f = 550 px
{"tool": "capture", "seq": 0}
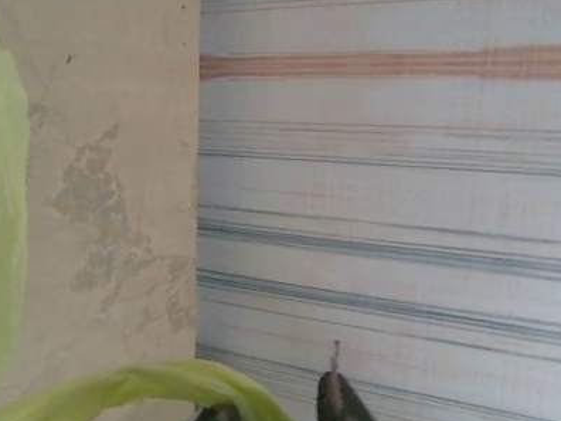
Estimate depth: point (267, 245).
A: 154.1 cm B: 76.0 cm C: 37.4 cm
B: 76.0 cm
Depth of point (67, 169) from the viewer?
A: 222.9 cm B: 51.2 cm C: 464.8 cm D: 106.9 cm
B: 51.2 cm
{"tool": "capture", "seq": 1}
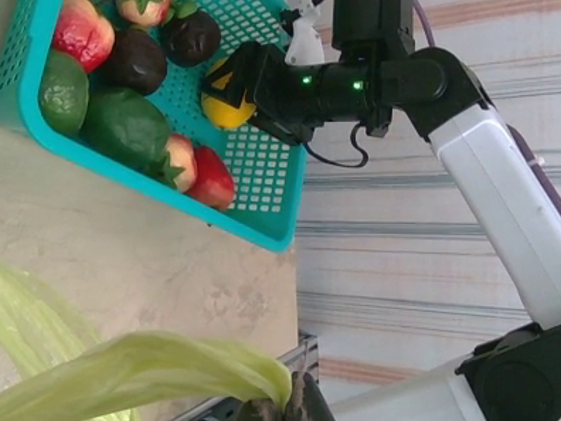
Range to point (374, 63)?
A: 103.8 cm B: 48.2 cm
B: 48.2 cm
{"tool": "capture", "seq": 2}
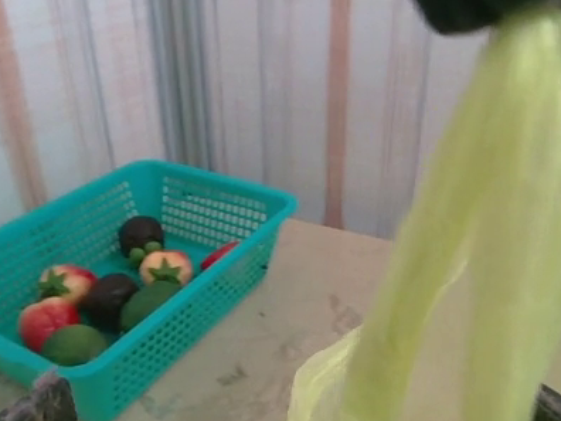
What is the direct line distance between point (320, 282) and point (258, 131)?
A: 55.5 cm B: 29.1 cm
B: 29.1 cm
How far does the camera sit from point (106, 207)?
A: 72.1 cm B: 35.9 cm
A: 72.1 cm
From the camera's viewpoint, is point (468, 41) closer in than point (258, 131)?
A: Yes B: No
A: Yes
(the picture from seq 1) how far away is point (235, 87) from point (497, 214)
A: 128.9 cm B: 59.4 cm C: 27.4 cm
C: 27.4 cm
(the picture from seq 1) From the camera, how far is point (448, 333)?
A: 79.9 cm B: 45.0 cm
A: 79.9 cm
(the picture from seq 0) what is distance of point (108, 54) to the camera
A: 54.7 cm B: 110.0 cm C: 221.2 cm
A: 54.7 cm
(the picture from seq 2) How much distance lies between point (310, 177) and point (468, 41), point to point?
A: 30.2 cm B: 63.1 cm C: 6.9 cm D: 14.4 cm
A: 30.2 cm
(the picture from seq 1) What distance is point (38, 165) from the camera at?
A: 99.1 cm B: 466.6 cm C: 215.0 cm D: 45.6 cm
D: 45.6 cm
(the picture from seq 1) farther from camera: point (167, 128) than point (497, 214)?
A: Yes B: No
A: Yes
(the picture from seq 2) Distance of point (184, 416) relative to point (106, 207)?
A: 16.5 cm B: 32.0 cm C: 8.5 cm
B: 32.0 cm
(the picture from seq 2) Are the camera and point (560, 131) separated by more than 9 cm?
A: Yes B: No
B: No
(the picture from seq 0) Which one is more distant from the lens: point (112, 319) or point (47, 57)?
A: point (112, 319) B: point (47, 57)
A: point (112, 319)
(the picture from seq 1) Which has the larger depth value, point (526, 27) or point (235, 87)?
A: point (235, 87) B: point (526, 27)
B: point (526, 27)
